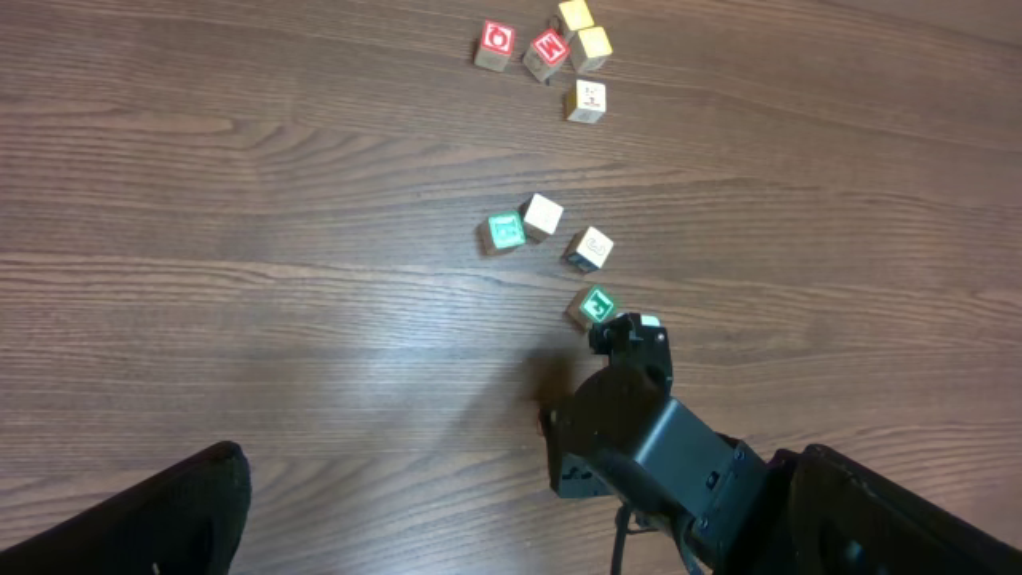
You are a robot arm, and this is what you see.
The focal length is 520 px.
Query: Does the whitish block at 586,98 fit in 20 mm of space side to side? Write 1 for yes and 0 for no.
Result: 0
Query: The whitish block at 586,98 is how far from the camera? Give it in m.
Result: 0.506 m
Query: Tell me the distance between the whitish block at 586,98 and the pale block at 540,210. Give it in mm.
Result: 127 mm
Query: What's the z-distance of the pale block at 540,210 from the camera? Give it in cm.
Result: 47.5 cm
